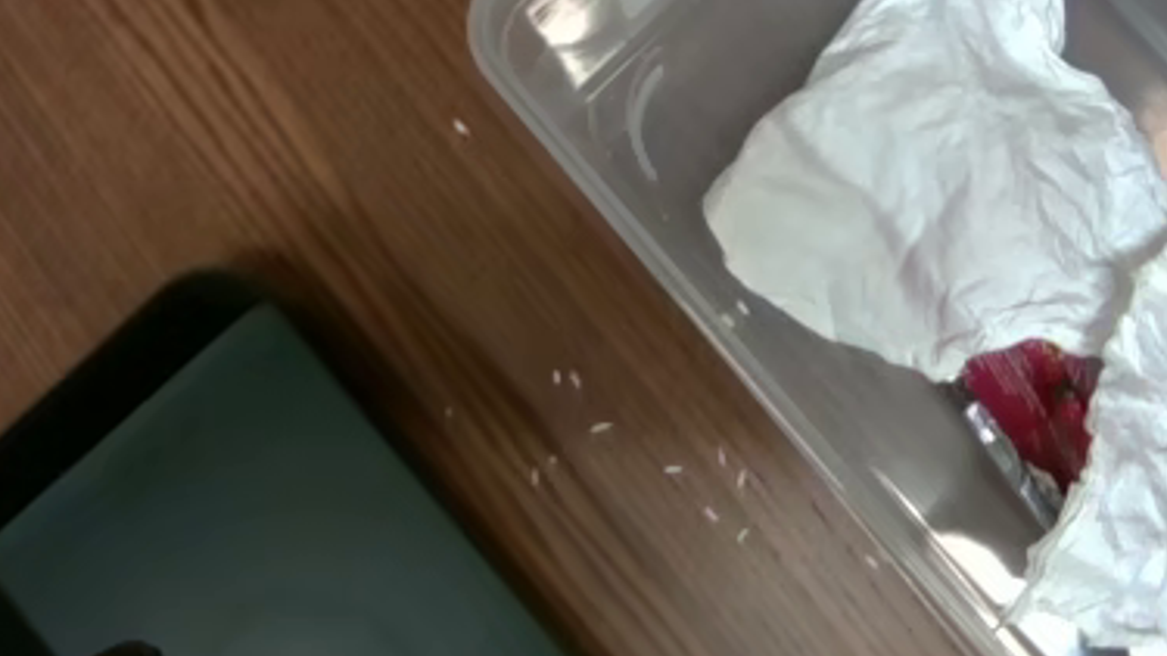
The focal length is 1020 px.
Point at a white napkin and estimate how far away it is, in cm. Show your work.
Location: (944, 212)
Endpoints: (839, 37), (1126, 276)
Apparent size = sqrt((1126 - 839)^2 + (276 - 37)^2) = 373 px
Actual size ≈ 11.5 cm
Distance = focal length * actual size / apparent size = 1020 * 11.5 / 373 = 31.4 cm
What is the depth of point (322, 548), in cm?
35.3
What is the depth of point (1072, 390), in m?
0.30
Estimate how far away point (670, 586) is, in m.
0.35
